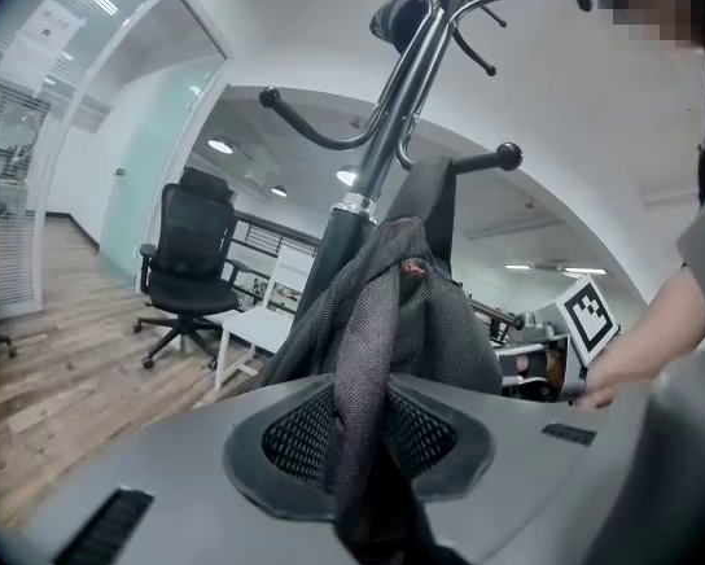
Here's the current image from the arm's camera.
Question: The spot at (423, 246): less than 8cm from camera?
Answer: No

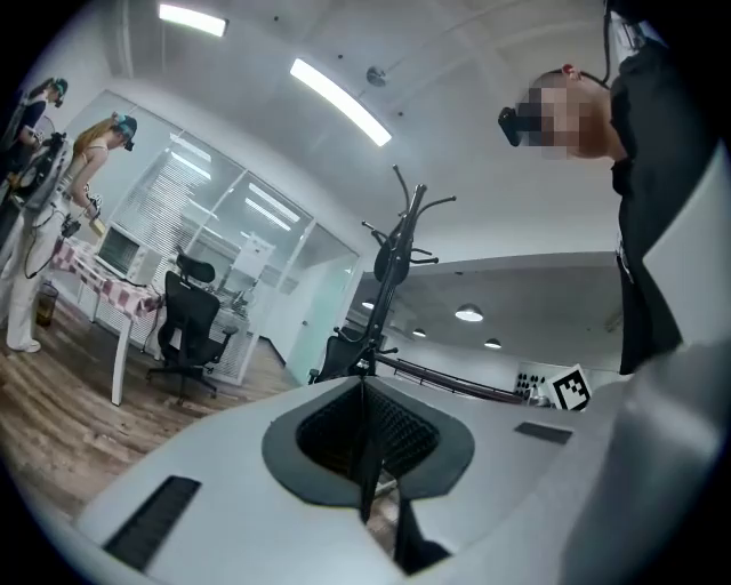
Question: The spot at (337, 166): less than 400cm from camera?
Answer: Yes

